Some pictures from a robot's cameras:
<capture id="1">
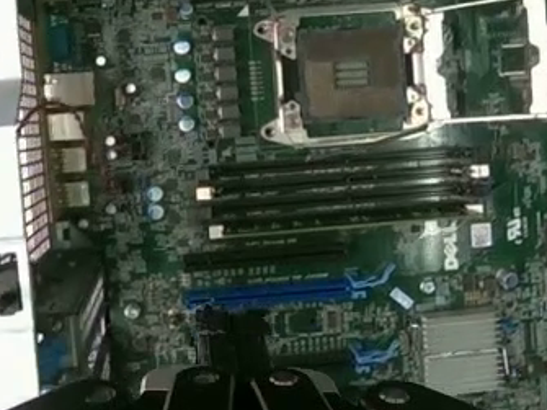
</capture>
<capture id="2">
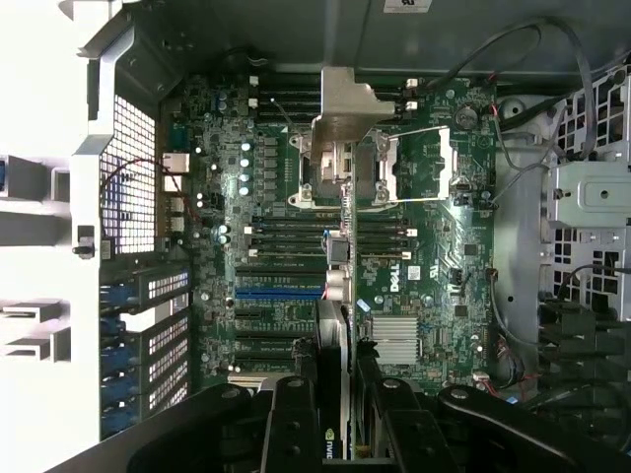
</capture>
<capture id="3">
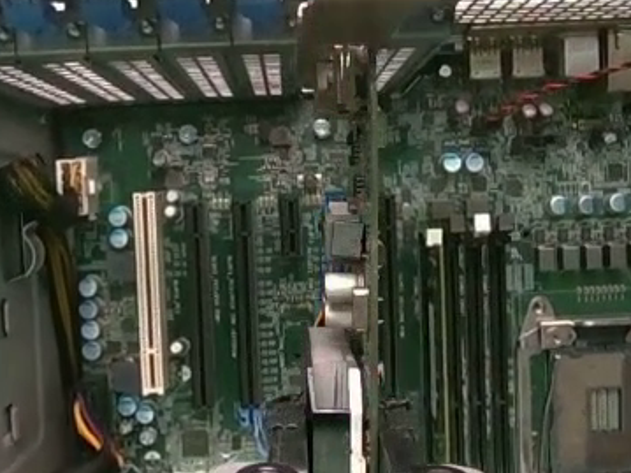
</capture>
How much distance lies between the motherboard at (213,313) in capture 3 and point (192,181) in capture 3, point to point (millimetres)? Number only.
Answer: 58
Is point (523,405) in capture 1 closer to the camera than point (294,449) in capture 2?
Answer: nope
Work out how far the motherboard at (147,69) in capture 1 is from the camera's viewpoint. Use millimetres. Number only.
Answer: 336
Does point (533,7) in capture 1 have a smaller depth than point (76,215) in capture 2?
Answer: nope
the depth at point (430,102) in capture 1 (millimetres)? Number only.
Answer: 354
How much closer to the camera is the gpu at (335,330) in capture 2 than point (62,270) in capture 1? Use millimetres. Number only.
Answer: 146
